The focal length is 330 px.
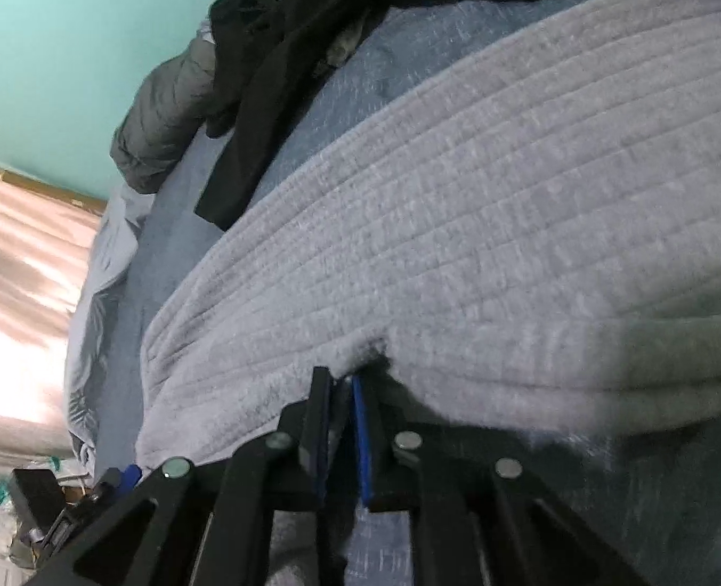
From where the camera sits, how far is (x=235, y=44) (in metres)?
0.430

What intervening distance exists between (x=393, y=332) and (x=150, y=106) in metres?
0.977

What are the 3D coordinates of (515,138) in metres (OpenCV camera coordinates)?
(0.067, -0.065, 0.117)

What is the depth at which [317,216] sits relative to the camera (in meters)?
0.193

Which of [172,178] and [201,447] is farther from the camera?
[172,178]

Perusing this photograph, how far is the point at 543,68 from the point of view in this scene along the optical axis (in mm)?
107

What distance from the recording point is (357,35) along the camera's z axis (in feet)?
0.920

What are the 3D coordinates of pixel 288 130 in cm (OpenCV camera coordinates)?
(-7.2, -16.8, 30.3)

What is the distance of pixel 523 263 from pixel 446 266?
0.032 metres

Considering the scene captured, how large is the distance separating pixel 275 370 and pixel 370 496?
0.120m

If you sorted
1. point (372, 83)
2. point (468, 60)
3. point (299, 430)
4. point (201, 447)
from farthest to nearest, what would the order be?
point (372, 83) > point (201, 447) > point (468, 60) > point (299, 430)

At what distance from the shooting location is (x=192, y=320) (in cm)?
27.2

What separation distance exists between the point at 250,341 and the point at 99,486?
0.721ft

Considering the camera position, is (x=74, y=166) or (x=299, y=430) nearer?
(x=299, y=430)

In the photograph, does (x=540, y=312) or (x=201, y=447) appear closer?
(x=540, y=312)

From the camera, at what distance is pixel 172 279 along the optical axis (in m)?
0.441

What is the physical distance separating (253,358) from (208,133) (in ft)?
1.869

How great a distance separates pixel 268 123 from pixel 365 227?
0.695 ft

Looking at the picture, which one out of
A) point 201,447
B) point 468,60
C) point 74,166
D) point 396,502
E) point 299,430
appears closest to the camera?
point 396,502

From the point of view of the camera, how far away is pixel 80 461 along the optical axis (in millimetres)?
672

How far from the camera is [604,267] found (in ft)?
0.264

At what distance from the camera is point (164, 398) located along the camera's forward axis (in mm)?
246

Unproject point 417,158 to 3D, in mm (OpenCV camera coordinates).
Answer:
(29, -67, 152)
